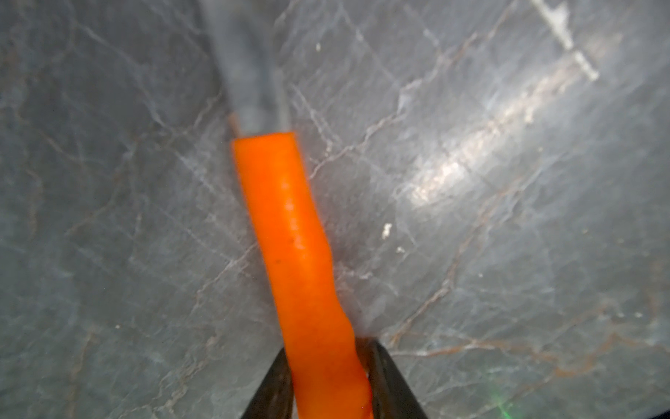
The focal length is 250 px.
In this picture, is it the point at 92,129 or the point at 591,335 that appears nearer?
the point at 92,129

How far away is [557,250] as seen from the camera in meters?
0.078

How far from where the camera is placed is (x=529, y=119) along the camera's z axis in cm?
6.4

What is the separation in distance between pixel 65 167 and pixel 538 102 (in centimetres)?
12.6

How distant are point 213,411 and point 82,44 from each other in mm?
130

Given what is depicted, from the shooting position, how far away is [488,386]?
10.2cm

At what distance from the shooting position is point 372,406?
87 millimetres

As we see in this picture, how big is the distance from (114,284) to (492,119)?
12.4 centimetres

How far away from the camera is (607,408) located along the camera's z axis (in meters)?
0.108

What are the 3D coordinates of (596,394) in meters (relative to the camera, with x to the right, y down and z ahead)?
(0.110, 0.072, 0.104)

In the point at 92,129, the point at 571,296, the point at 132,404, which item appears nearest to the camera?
the point at 92,129

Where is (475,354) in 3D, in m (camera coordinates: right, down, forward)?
(0.054, 0.052, 0.095)

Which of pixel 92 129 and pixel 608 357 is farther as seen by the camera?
pixel 608 357

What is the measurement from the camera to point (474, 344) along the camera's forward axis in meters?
0.093

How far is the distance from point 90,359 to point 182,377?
35mm

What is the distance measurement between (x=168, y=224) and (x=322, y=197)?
1.87 inches

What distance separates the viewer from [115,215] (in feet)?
0.240

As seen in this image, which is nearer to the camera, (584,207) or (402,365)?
(584,207)

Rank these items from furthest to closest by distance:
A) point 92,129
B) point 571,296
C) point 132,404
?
1. point 132,404
2. point 571,296
3. point 92,129

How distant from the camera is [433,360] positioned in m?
0.096

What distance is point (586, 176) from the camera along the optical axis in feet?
0.227

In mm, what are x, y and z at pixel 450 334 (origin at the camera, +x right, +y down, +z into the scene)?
(42, 43, 91)

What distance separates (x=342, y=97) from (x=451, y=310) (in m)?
0.075
